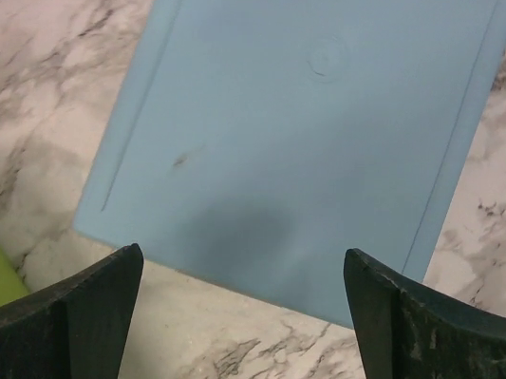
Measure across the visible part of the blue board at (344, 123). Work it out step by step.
Physical size ≈ 18.7 cm
Edges: (137, 49), (462, 165)
Size in the image = √((462 − 137)² + (165 − 49)²) = 345 px
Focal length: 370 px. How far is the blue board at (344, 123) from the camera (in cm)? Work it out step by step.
Depth = focal length × physical size / size in the image = 370 × 18.7 / 345 = 20.1 cm
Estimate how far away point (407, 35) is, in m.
0.20
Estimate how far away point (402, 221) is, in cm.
20.3
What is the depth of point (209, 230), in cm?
19.6
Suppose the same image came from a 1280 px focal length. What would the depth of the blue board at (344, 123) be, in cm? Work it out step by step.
Depth = focal length × physical size / size in the image = 1280 × 18.7 / 345 = 69.4 cm
